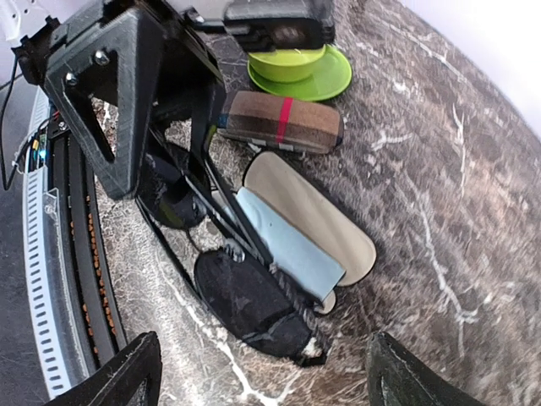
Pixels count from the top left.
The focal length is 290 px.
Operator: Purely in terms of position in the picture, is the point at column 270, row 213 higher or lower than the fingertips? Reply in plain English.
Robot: The point at column 270, row 213 is higher in the picture.
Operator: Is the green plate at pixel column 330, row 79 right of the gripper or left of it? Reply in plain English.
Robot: Confirmed: right.
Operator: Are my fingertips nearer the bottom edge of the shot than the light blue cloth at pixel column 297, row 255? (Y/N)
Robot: Y.
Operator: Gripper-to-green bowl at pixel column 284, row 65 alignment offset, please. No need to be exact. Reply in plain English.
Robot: 0.03 m to the right and 0.10 m up to line up with the green bowl.
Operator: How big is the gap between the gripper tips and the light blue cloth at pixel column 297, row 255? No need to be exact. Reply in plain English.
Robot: 0.18 m from the fingertips.
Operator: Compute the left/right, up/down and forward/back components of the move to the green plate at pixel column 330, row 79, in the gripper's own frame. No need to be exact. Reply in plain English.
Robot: The fingertips will meet the green plate at pixel column 330, row 79 after a gripper-frame move of 0.09 m to the right, 0.08 m up and 0.36 m forward.
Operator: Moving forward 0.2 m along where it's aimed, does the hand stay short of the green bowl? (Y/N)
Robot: Y
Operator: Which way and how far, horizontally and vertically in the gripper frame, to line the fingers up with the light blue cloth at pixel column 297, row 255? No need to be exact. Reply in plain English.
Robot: To center the light blue cloth at pixel column 297, row 255 on the tool axis, the gripper moves 0.03 m to the right and 0.08 m down.
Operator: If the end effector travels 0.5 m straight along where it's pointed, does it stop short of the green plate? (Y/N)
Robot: N
